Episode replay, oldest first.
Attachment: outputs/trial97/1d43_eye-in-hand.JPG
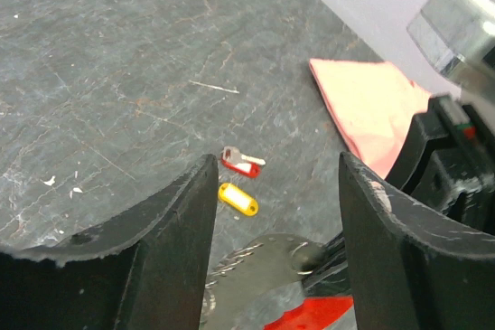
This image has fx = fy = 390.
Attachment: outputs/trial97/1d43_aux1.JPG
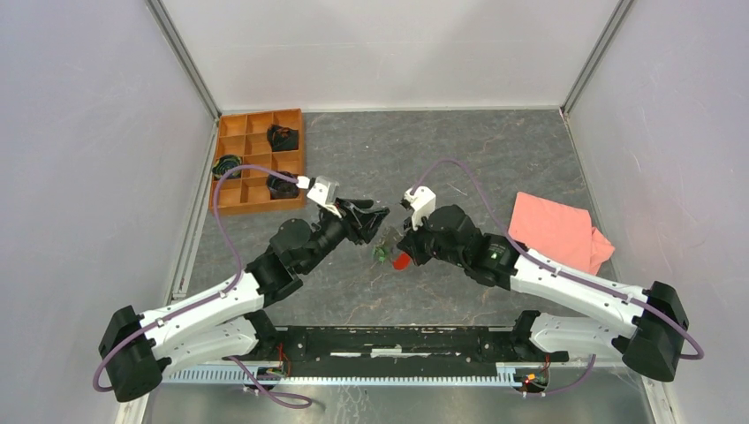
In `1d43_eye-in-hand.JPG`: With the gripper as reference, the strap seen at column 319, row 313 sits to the right.
